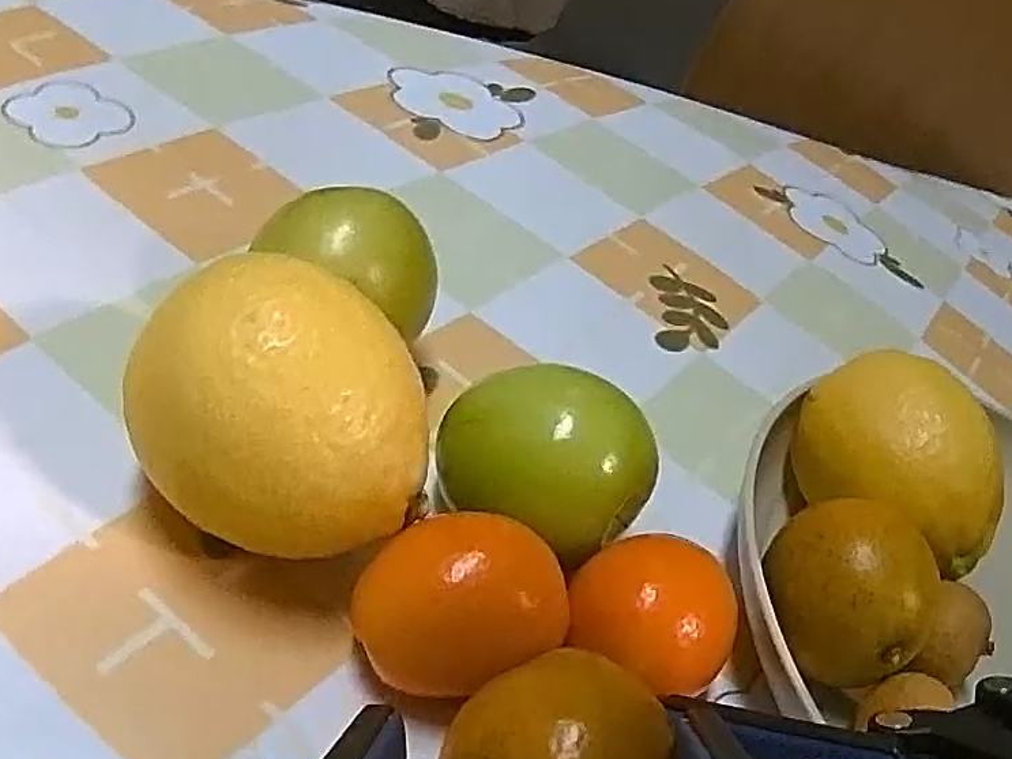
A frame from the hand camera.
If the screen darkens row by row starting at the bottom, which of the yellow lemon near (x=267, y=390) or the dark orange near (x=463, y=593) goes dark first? the dark orange
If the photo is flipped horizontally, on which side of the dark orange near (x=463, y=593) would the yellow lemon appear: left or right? right
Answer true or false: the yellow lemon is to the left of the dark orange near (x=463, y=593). true
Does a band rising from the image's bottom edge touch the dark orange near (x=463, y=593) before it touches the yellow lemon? yes
